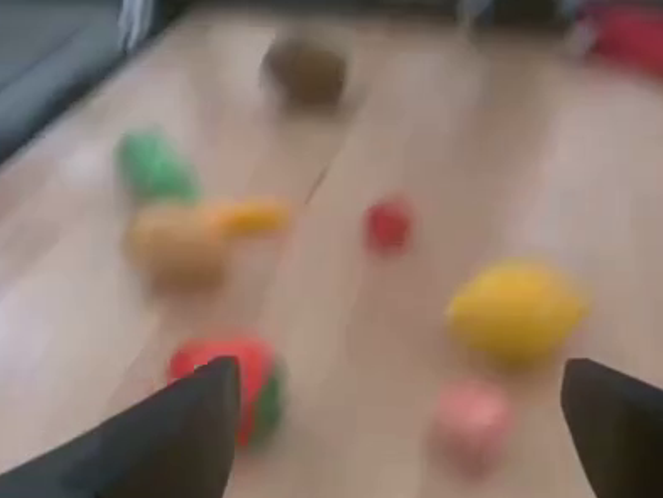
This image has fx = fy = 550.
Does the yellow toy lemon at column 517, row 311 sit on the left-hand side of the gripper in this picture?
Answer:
nope
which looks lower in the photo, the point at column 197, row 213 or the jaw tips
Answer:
the jaw tips
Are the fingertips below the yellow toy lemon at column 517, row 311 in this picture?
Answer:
yep
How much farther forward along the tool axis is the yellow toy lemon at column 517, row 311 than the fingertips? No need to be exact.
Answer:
5 inches
